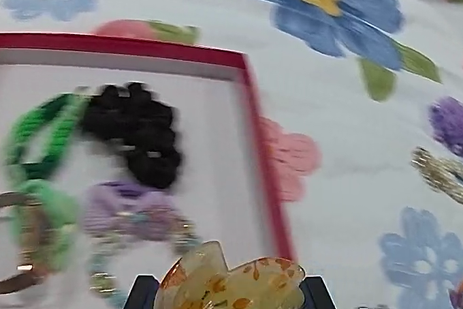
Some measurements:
Q: The black scrunchie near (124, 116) sits toward which compass direction, west or east, if this photo was taken with the camera level and looking south?
A: East
Q: Would turning the camera left reduce the error in centring the purple bow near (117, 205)?
A: Yes
